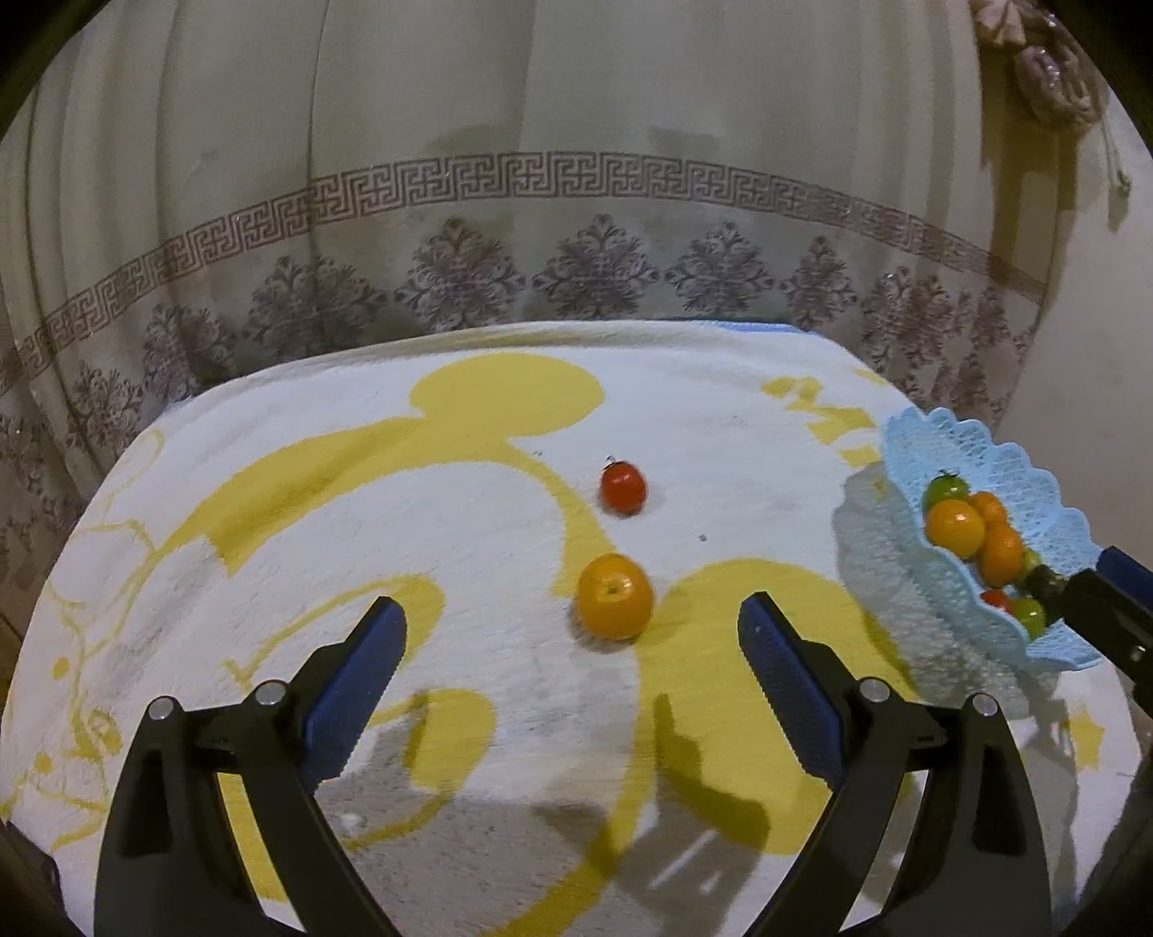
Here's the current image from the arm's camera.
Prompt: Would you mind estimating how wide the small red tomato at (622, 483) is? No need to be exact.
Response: 25mm

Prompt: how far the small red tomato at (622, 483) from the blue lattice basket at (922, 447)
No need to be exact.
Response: 219mm

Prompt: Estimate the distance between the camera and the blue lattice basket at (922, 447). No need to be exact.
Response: 237mm

